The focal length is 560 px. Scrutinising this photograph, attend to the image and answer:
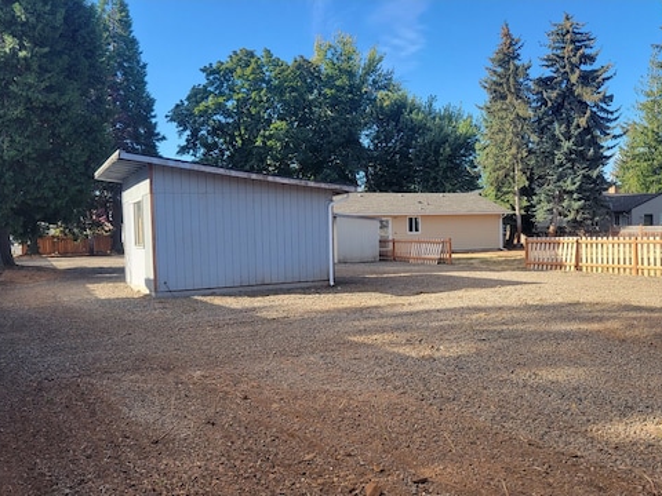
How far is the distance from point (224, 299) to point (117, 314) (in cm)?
217

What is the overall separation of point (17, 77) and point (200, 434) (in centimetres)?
1889

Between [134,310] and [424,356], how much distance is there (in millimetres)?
5989

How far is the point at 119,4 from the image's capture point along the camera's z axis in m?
40.9

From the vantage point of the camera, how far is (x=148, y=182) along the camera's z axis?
37.4ft

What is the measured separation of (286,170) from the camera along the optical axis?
38.0 meters

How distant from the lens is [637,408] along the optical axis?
3905 millimetres

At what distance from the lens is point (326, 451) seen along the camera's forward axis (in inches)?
134

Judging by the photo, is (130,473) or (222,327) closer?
(130,473)

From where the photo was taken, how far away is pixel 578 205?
2964cm

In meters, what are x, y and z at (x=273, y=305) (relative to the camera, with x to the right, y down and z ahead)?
(-1.02, 1.03, 10.15)

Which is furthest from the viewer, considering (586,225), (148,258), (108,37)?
(108,37)

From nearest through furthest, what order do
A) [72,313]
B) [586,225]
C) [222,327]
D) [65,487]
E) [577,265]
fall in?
[65,487] < [222,327] < [72,313] < [577,265] < [586,225]

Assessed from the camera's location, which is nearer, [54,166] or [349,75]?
[54,166]

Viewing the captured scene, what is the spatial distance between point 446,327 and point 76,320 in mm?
5760

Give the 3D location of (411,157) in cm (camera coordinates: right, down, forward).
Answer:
(639, -713, 4361)

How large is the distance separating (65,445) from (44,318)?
6294 mm

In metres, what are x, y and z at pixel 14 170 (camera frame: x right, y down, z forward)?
(-10.42, -2.58, 19.15)

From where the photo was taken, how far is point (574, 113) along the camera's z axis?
3104 centimetres

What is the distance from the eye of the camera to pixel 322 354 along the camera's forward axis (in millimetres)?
6016

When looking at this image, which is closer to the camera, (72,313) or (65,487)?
(65,487)

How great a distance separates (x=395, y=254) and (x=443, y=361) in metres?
19.2

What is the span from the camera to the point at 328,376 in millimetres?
5102
